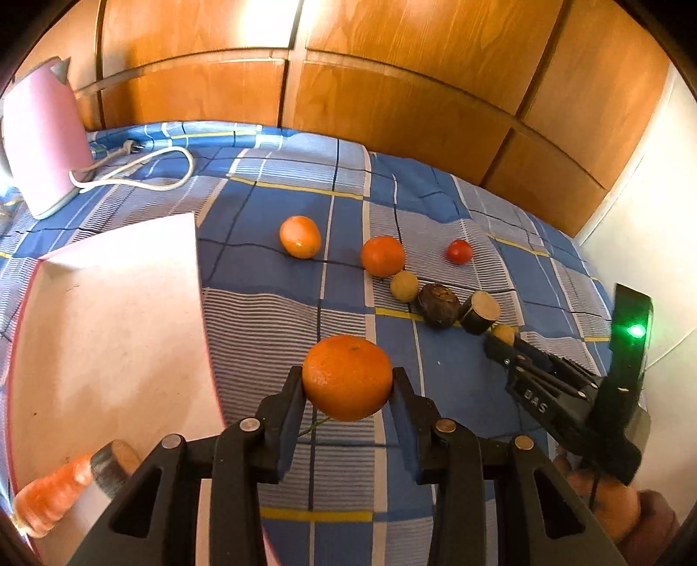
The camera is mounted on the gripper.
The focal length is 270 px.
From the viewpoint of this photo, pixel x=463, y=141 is 37.3 centimeters away.
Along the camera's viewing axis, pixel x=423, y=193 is 34.2 centimeters out.
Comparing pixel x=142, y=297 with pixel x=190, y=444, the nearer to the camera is pixel x=190, y=444.
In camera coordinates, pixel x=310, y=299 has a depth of 21.0 centimeters.
